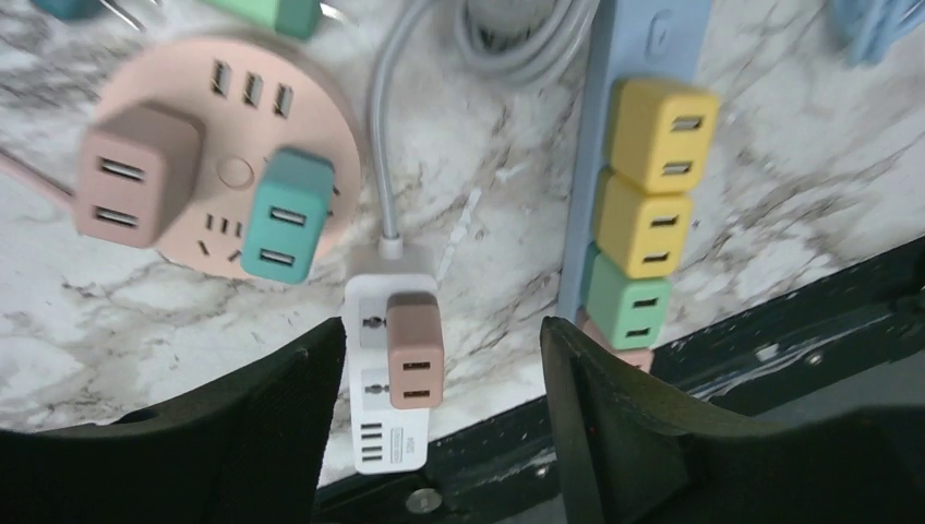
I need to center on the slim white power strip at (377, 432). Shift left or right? Left
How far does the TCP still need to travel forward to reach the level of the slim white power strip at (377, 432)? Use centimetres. ~3.1 centimetres
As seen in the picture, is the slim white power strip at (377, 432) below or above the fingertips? Below
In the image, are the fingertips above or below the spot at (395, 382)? Above
